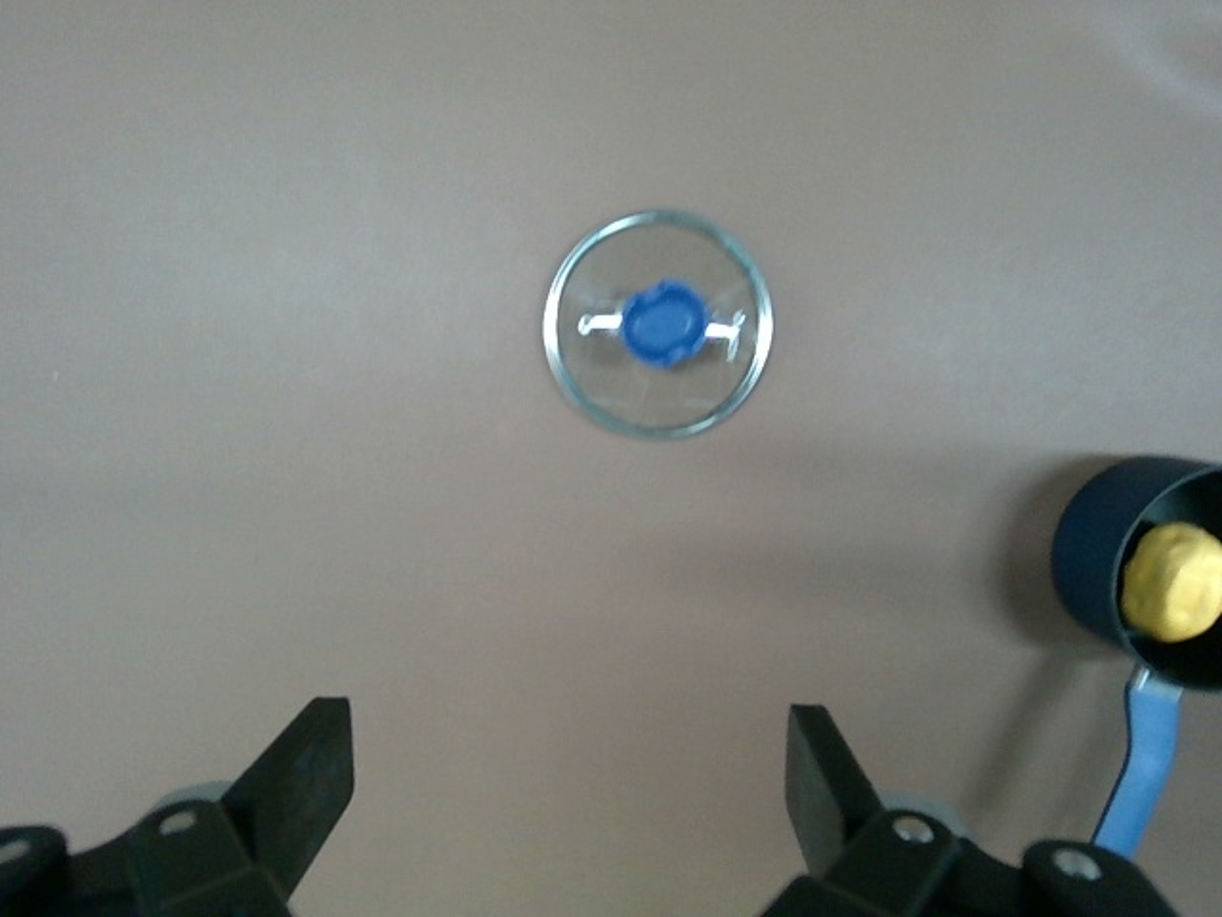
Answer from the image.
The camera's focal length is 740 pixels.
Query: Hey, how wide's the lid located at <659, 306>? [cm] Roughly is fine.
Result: 18 centimeters
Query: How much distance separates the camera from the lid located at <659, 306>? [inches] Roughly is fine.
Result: 20 inches
